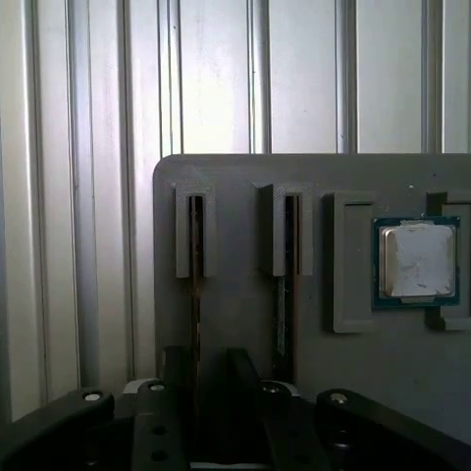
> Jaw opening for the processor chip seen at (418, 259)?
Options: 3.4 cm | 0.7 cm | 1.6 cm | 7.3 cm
3.4 cm
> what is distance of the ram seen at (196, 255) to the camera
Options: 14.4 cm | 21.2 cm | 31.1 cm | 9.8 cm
14.4 cm
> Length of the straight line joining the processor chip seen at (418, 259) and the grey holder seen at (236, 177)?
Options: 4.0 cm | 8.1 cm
8.1 cm
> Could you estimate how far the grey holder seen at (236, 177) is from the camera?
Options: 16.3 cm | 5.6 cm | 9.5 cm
16.3 cm
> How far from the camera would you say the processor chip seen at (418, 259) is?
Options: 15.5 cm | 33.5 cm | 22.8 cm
15.5 cm
